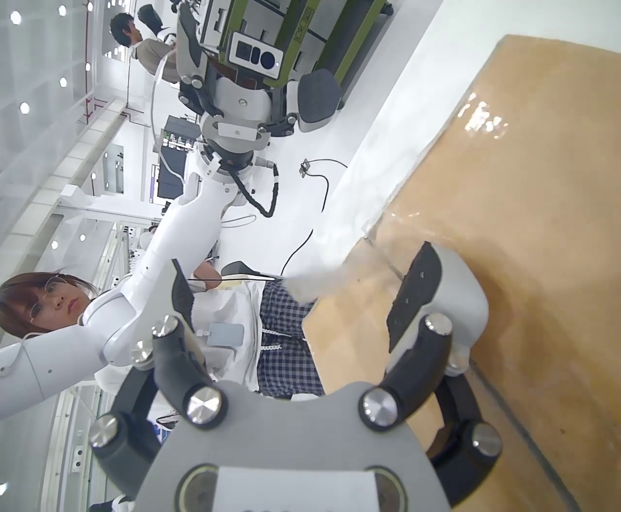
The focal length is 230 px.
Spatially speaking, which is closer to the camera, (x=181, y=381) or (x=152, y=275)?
(x=181, y=381)

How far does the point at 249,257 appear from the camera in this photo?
264.5cm

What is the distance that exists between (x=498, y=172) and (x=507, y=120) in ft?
0.071

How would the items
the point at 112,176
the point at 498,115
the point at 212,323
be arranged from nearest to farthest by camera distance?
the point at 498,115 < the point at 212,323 < the point at 112,176

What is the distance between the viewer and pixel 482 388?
90 millimetres

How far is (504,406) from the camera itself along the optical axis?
82 mm

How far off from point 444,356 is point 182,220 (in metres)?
0.331

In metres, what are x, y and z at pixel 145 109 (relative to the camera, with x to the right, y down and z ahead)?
(-3.489, -3.142, 5.090)

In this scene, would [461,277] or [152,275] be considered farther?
[152,275]

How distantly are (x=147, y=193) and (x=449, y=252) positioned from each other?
6.686 metres

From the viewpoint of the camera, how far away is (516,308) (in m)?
0.082

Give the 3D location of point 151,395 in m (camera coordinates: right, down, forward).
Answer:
(-0.048, 0.048, 0.073)

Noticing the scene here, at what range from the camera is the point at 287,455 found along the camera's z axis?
0.158 feet

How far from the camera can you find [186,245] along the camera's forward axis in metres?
0.329

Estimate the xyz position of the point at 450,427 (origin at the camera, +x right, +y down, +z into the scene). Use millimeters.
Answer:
(45, 53, 64)

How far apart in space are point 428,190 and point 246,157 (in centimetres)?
22.4

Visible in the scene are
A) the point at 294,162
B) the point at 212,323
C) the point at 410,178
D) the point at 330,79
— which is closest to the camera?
the point at 410,178

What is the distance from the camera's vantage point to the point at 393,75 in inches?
47.86

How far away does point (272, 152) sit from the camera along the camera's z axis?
2.482 meters

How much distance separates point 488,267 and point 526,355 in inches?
1.36

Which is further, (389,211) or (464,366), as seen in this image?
(389,211)

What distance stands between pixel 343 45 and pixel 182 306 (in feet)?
5.621

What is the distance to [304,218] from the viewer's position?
1788mm
